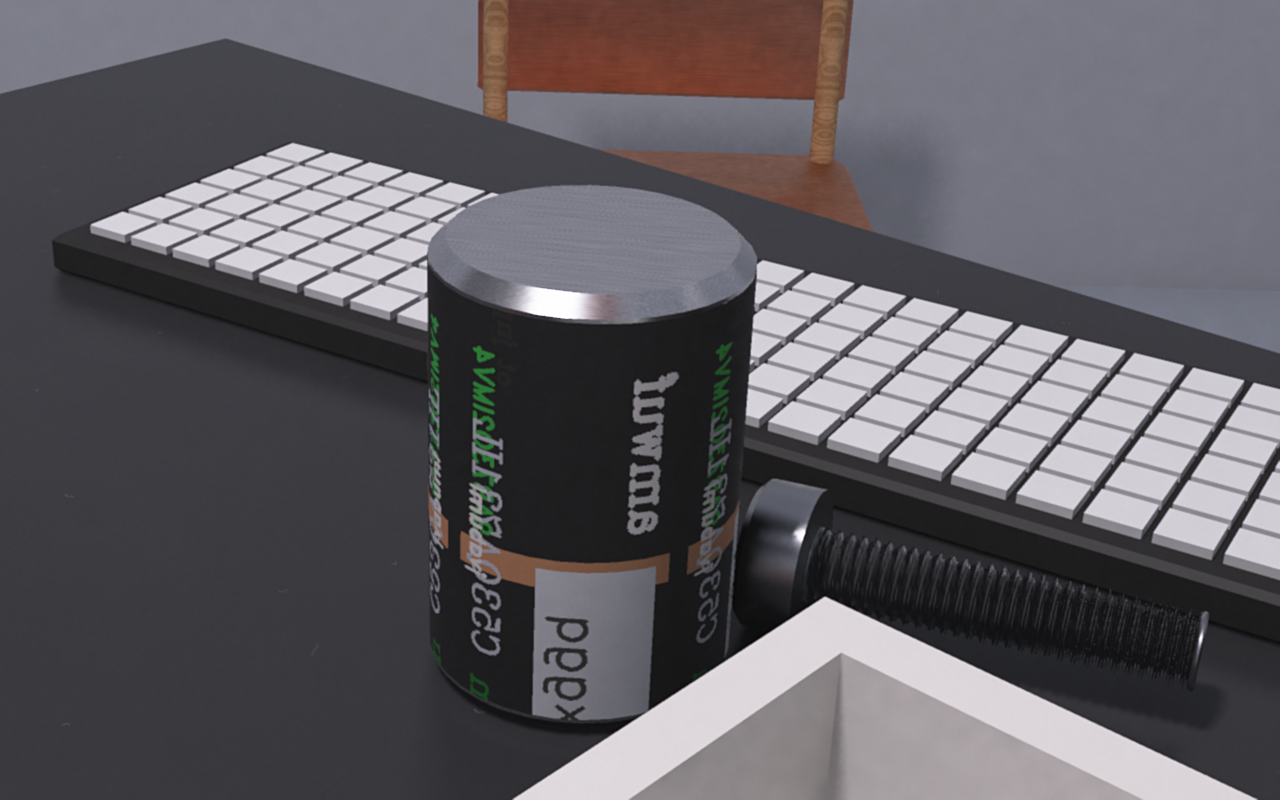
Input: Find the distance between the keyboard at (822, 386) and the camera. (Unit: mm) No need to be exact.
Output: 573 millimeters.
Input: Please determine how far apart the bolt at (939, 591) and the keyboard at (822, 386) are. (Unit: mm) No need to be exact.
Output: 127 millimeters.
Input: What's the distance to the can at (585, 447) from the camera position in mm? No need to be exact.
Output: 405 millimeters.
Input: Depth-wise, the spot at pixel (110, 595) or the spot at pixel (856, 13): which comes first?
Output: The spot at pixel (110, 595).
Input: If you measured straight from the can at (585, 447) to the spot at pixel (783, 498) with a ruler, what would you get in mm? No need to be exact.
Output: 80 millimeters.
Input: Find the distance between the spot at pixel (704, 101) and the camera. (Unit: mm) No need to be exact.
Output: 2941 millimeters.
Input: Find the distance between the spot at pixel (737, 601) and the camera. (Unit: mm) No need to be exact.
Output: 466 millimeters.
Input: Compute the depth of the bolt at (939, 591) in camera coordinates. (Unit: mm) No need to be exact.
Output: 458 millimeters.
